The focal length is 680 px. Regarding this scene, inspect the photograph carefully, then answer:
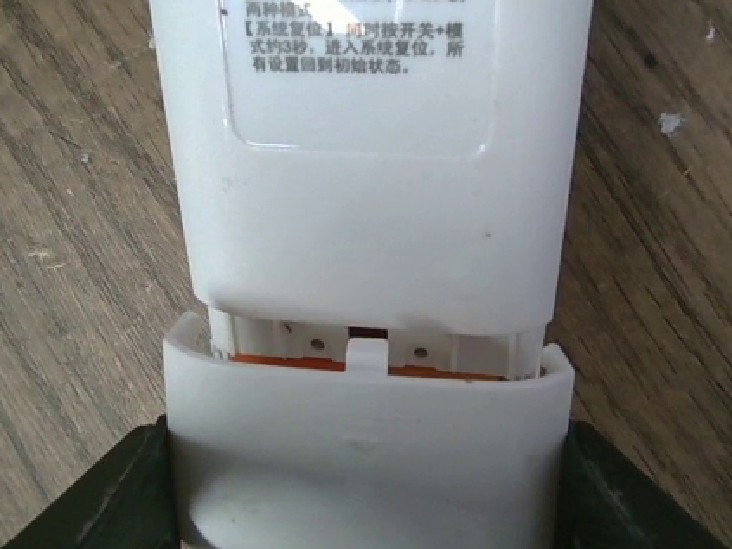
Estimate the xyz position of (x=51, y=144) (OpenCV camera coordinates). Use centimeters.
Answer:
(-6.4, -2.6, 13.6)

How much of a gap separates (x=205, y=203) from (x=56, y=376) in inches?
2.95

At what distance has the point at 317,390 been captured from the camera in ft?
0.277

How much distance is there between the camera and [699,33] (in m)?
0.115

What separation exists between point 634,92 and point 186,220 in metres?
0.081

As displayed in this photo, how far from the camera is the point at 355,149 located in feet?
0.255

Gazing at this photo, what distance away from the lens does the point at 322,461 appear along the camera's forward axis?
0.087m

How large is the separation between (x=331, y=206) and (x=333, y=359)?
2.1 cm

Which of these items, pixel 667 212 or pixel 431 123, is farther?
pixel 667 212

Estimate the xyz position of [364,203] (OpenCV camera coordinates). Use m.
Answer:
(0.000, -0.008, 0.080)

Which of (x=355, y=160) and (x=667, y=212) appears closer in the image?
(x=355, y=160)

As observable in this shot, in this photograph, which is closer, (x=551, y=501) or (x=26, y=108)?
(x=551, y=501)

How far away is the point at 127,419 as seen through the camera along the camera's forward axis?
0.136 meters

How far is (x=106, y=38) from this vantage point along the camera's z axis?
133mm

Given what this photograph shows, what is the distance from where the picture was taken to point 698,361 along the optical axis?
11.8cm

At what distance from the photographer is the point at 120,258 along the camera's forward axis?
0.442 ft

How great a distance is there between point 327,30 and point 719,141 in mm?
79

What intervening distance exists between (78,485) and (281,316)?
2.9 centimetres

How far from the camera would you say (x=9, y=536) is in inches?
5.57

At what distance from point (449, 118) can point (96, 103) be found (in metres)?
0.088

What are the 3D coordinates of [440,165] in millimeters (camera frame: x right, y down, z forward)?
(9, -13, 77)
